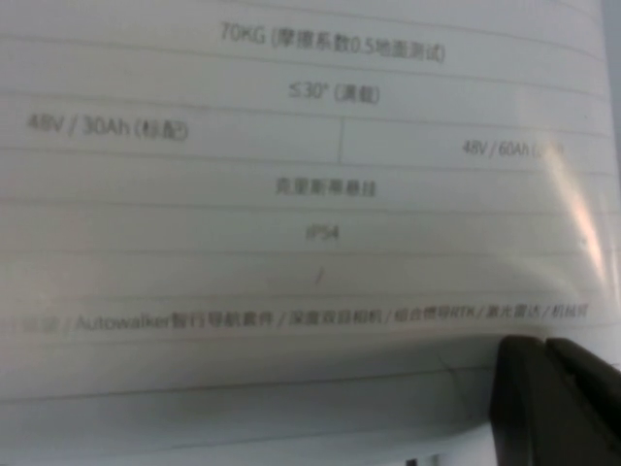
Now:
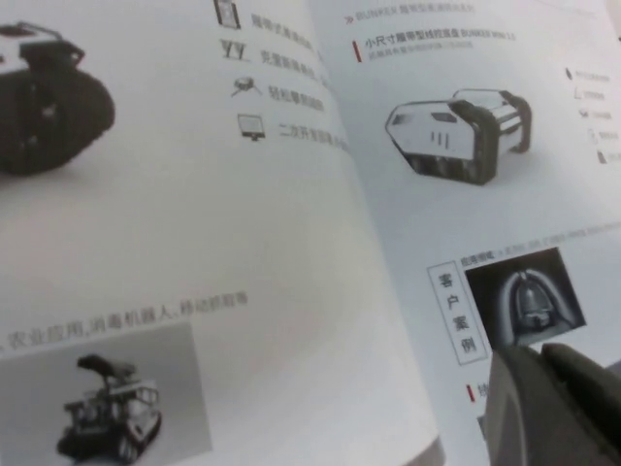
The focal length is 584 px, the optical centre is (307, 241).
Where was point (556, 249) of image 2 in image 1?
out of view
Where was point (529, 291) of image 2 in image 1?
out of view
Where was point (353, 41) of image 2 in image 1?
out of view
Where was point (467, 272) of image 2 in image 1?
out of view
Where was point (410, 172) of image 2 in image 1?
out of view
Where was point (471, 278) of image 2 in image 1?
out of view
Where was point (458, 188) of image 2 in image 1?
out of view
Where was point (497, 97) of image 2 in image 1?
out of view
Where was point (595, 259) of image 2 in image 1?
out of view
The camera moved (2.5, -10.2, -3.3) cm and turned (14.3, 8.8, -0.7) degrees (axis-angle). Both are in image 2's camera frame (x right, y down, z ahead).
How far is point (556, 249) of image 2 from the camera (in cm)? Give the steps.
Same point in image 1: out of view, so can't triangulate
Estimated depth ≈ 23.7 cm
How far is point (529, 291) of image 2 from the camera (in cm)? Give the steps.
Same point in image 1: out of view, so can't triangulate
Estimated depth ≈ 22.3 cm
